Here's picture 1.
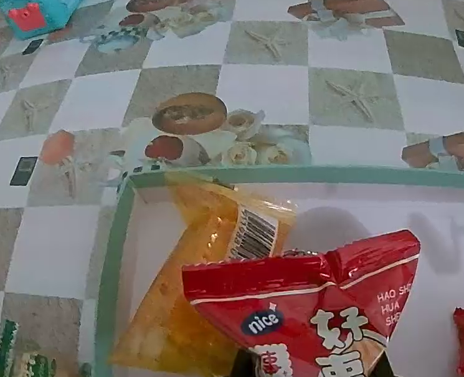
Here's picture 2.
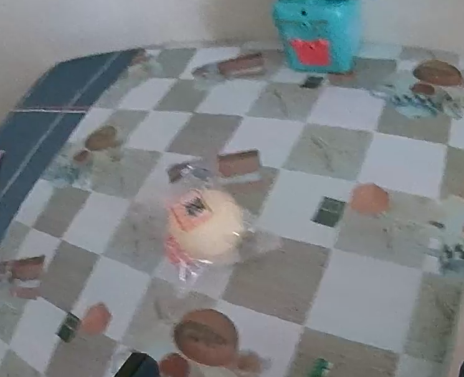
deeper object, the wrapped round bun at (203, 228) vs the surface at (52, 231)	surface at (52, 231)
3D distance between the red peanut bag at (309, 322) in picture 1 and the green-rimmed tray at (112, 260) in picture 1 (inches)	5
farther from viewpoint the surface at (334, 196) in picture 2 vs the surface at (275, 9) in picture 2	surface at (275, 9) in picture 2
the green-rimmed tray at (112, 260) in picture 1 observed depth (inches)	8
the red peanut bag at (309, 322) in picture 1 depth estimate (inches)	4
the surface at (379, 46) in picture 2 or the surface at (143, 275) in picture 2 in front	surface at (143, 275) in picture 2
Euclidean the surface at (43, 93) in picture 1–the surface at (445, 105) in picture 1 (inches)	13
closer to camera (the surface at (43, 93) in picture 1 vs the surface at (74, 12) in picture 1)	surface at (43, 93) in picture 1
